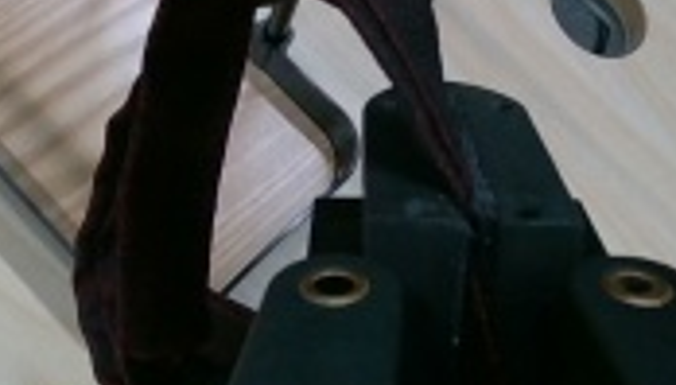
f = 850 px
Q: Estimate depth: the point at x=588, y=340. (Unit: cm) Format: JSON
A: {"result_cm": 7.0}
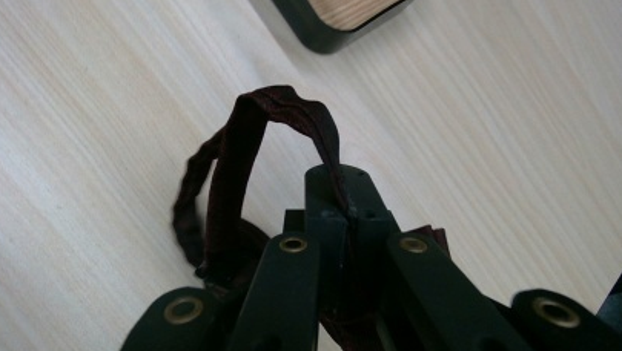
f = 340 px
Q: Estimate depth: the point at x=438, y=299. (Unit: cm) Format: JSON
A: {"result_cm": 5.8}
